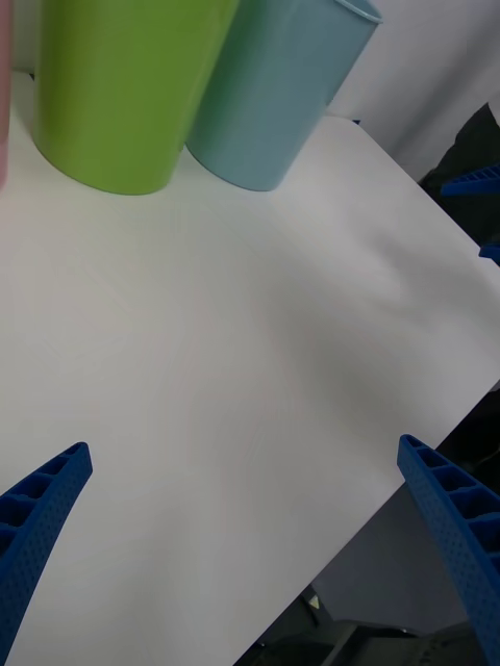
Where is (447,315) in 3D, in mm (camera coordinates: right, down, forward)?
(282, -27, 578)

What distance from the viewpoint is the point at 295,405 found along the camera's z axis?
13.99 inches

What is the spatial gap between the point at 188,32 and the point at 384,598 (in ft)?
4.432

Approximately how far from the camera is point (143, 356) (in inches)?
12.48

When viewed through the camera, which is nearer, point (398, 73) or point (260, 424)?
point (260, 424)

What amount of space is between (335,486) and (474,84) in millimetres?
1231

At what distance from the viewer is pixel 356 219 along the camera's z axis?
640 mm

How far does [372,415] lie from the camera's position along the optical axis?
1.290ft

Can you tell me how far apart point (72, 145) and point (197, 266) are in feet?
0.539

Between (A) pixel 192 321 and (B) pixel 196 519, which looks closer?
(B) pixel 196 519

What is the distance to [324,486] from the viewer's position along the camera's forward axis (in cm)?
32.3

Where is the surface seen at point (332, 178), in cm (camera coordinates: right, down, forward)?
(14.4, -26.8, 69.7)

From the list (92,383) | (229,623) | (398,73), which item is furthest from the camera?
(398,73)

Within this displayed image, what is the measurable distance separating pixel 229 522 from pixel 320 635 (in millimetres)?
378

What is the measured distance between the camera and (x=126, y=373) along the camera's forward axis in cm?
30.2

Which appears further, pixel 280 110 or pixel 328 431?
pixel 280 110

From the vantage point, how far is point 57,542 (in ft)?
0.725

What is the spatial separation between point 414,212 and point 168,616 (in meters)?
0.753

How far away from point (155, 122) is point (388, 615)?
130.7 centimetres

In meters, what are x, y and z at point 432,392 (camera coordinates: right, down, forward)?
(0.207, 0.065, 0.459)

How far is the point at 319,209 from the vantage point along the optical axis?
0.605 metres

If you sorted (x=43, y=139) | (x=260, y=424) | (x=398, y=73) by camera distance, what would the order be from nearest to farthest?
(x=260, y=424) → (x=43, y=139) → (x=398, y=73)

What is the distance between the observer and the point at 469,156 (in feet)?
3.100
